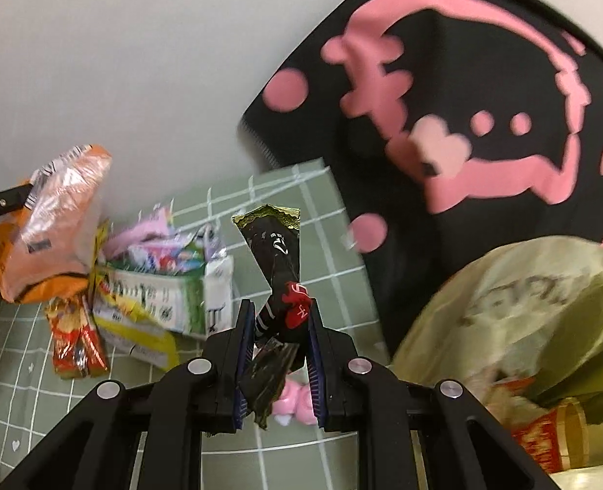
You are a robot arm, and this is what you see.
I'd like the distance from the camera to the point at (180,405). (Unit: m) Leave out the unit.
0.060
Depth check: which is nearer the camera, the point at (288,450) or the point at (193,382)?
point at (193,382)
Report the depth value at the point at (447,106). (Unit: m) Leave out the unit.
0.202
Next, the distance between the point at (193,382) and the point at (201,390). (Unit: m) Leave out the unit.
0.004
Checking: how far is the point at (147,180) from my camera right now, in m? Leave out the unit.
0.313
